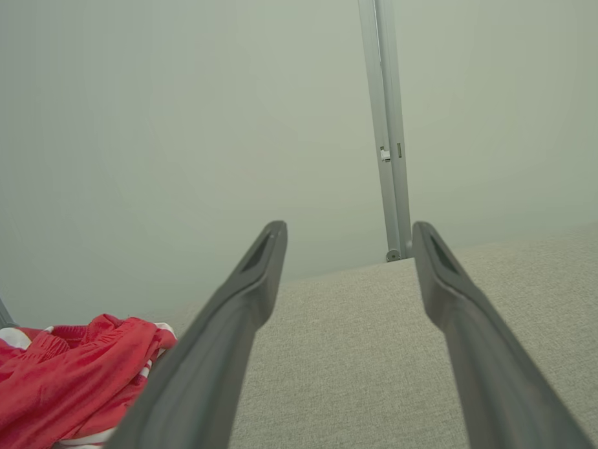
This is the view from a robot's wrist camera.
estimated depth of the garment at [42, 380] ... 26 cm
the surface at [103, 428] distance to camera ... 27 cm
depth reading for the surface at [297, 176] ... 74 cm
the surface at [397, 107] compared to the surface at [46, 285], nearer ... The surface at [397, 107]
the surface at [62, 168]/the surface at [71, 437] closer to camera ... The surface at [71, 437]
